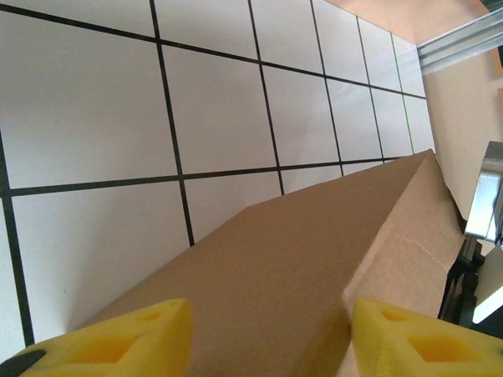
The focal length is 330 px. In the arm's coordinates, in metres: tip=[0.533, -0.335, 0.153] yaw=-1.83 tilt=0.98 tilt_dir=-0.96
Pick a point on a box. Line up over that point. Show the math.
Box: pixel (272, 282)
Spot straight below the gripper: (103, 291)
Offset right in the picture ~ 0.023 m
Offset up in the picture ~ 0.008 m
Picture right, in the arm's axes = (cos(yaw), sin(yaw)) = (cos(-1.83), sin(-1.83)) = (-0.256, -0.967)
Picture up, in the arm's axes = (-sin(yaw), cos(yaw)) = (0.967, -0.256)
Move = offset right * picture right + offset up * picture up = 0.023 * (-0.256, -0.967) + 0.008 * (0.967, -0.256) = (0.002, -0.024) m
Goal = tip + move = (0.533, -0.335) + (0.002, -0.024) = (0.535, -0.359) m
Distance to move = sqrt(0.002**2 + (-0.024)**2) = 0.024 m
Already lined up (within 0.02 m)? 0.024 >= 0.02, so no
